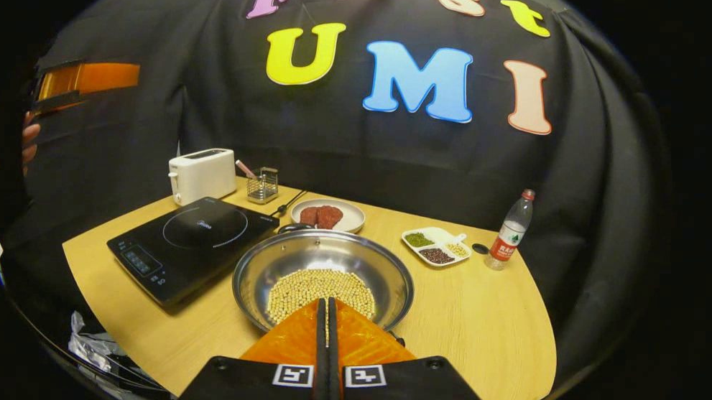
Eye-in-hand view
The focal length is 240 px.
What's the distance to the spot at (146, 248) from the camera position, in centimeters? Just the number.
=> 28.3
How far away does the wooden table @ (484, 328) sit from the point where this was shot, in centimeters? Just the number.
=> 30.2
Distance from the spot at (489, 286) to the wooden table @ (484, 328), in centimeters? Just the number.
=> 13.9
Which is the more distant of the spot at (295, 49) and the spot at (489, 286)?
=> spot at (295, 49)
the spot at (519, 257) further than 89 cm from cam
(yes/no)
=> no
